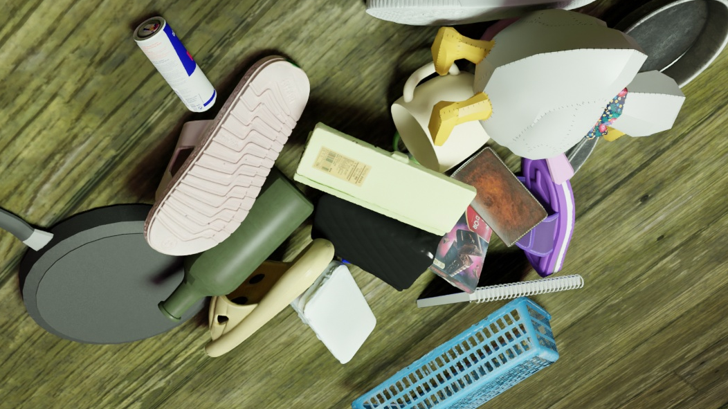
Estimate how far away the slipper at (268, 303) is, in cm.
80.8
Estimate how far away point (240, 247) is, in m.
0.70
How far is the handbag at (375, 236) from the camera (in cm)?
79.5
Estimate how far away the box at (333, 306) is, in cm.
93.8
